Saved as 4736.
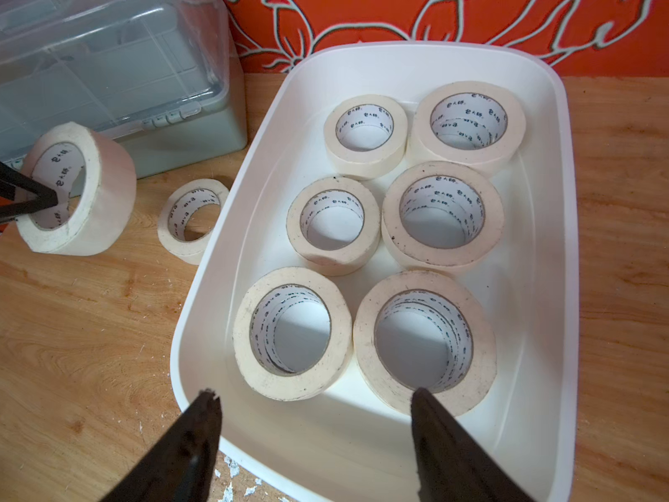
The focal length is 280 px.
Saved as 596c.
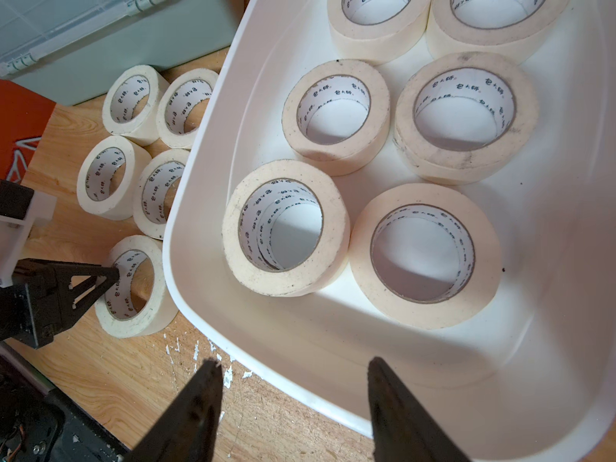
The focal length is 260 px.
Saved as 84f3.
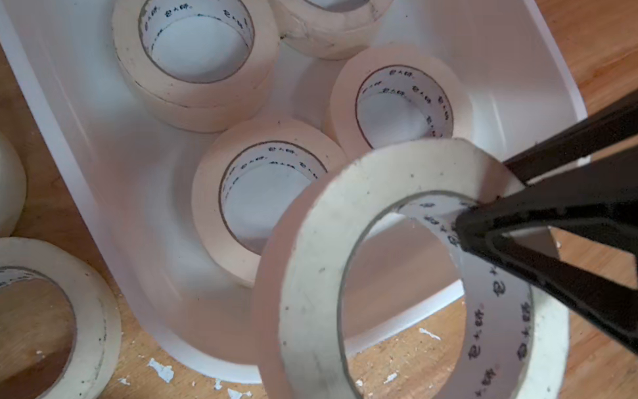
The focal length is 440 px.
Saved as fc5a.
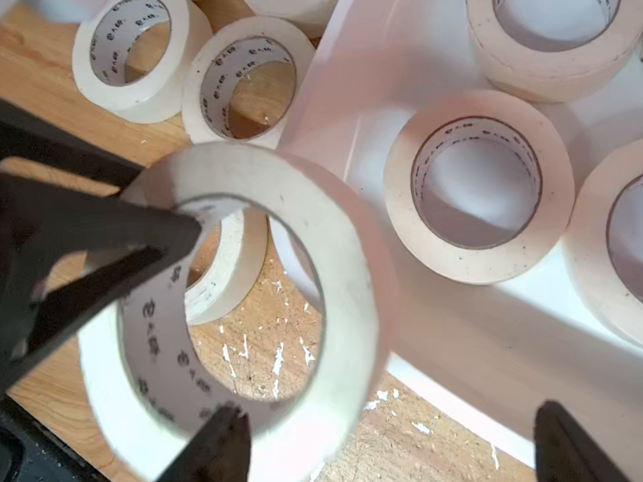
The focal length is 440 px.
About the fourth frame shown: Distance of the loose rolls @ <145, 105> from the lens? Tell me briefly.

About 0.325 m from the camera.

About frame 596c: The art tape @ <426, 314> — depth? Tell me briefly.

The depth is 0.173 m.

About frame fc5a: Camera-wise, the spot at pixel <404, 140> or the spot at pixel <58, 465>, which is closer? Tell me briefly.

Closer: the spot at pixel <404, 140>

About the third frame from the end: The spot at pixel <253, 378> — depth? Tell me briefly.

That's 0.246 m.

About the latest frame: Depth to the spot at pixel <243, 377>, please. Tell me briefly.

Roughly 0.320 m.

